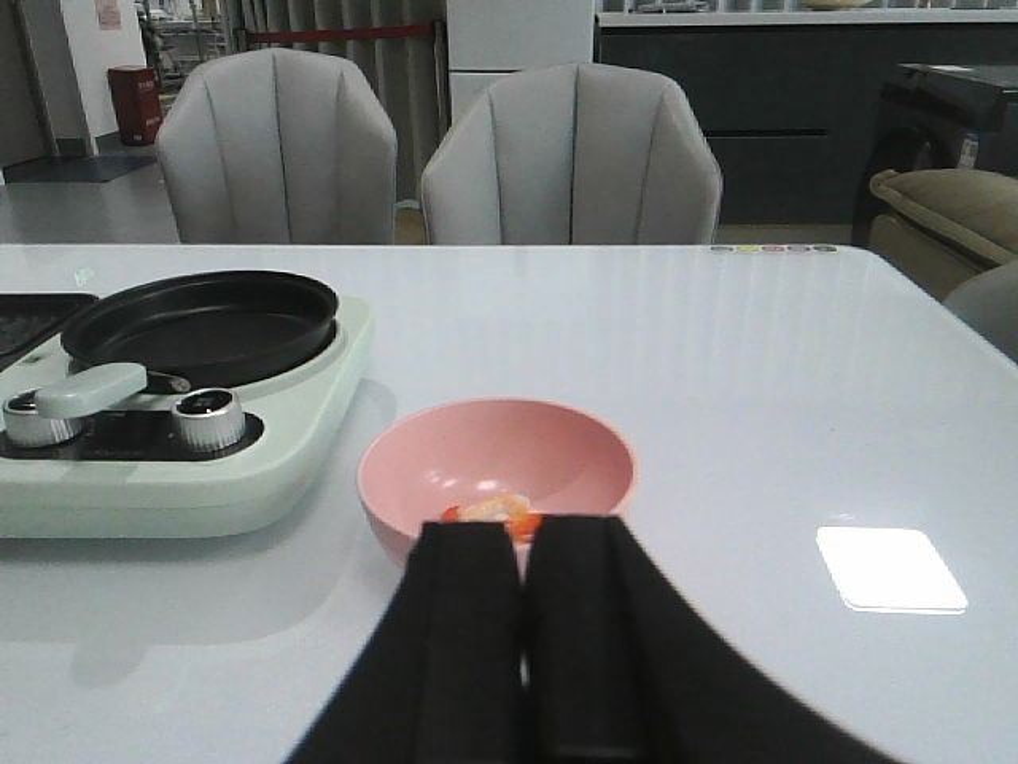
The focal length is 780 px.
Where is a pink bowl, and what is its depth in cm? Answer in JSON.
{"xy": [465, 452], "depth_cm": 42.0}
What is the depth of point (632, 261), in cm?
84.6
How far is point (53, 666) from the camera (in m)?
0.339
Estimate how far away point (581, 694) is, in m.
0.080
